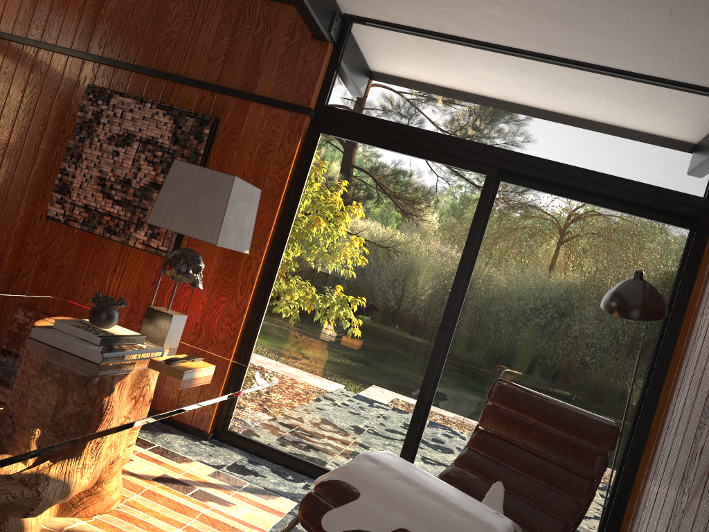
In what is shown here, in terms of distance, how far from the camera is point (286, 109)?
352cm

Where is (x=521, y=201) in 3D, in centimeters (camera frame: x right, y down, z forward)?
(90, -35, 332)

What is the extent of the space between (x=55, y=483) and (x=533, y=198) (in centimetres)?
257

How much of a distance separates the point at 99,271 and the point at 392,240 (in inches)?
70.5

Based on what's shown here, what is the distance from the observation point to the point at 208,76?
3665mm

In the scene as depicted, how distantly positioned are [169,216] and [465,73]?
1.89m

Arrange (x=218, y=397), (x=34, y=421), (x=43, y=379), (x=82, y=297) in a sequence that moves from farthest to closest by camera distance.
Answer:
(x=82, y=297) > (x=218, y=397) > (x=43, y=379) > (x=34, y=421)

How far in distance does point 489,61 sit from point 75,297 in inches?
110

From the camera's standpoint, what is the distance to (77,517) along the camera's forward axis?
7.28 feet

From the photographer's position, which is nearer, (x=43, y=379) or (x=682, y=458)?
(x=43, y=379)

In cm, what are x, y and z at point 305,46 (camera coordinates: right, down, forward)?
(-28, -126, 354)

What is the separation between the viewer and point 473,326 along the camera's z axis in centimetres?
332

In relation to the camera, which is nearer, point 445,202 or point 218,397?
point 218,397

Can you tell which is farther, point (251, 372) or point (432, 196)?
point (432, 196)

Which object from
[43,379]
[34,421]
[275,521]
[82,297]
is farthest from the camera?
[82,297]

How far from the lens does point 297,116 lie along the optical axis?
3.52 meters

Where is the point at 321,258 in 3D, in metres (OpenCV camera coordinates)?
(-0.19, -0.04, 3.50)

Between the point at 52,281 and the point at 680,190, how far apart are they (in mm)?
3611

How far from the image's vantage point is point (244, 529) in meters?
2.51

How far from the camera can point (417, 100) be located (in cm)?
345

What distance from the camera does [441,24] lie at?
333 cm

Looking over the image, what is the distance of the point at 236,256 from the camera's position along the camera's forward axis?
3.53 metres

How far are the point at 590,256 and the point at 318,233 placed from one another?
4.86ft
